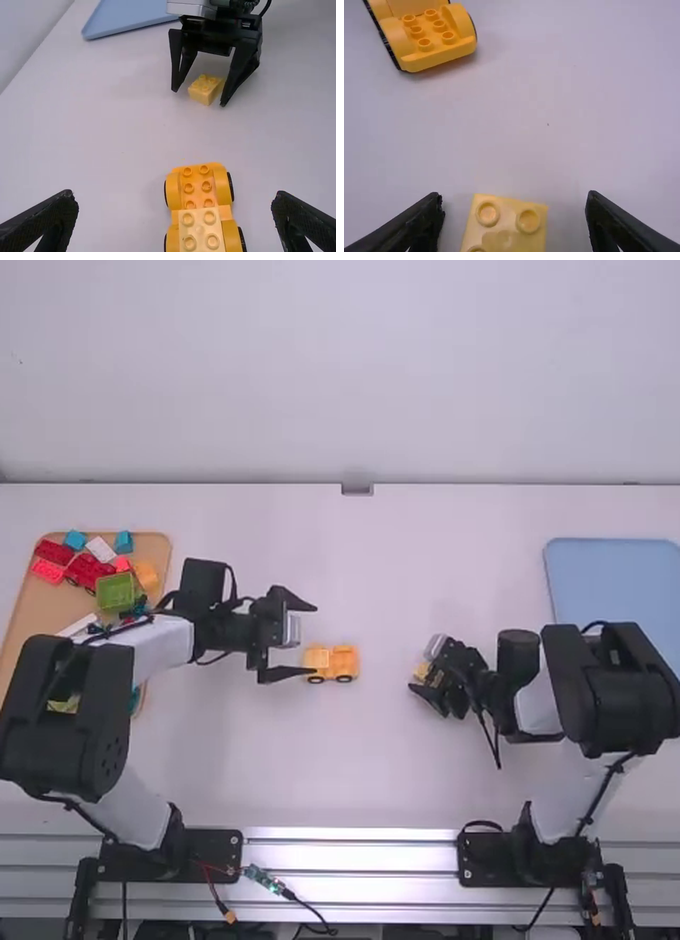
fingertip move to the paler yellow block located at (200, 230) (millimeters; positive means right and down and forward)	+20, +58, +30
